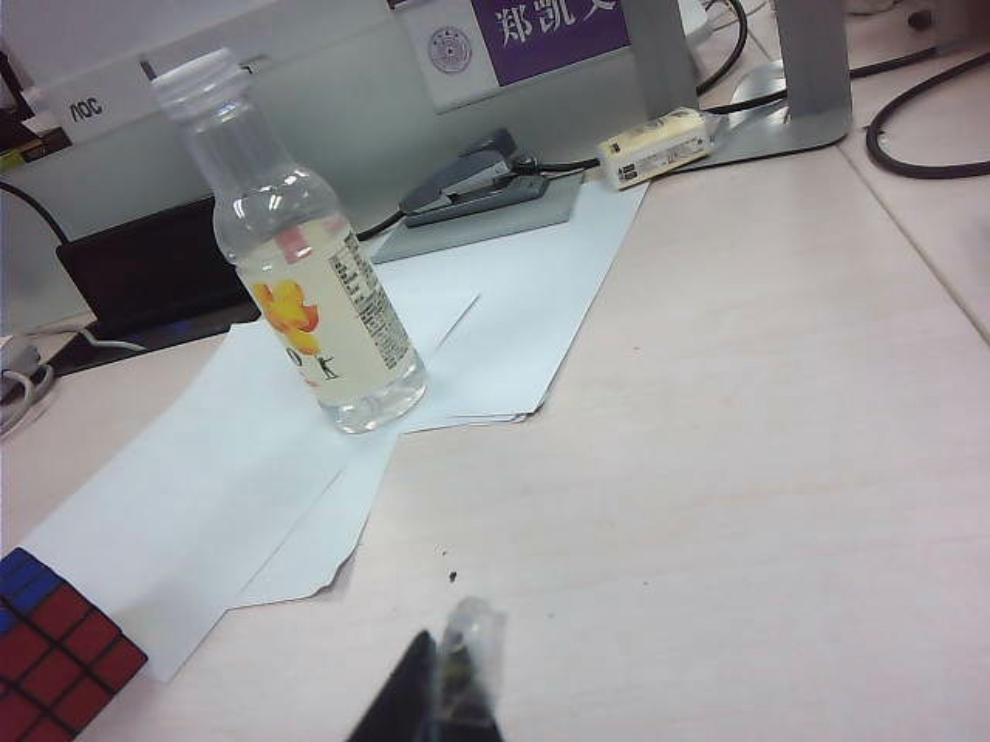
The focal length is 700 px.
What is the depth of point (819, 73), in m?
0.520
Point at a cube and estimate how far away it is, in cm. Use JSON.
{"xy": [67, 657], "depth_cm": 29.0}
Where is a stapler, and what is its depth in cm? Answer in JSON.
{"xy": [480, 181], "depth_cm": 61.1}
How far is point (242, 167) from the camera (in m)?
0.335
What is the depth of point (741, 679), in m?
0.218
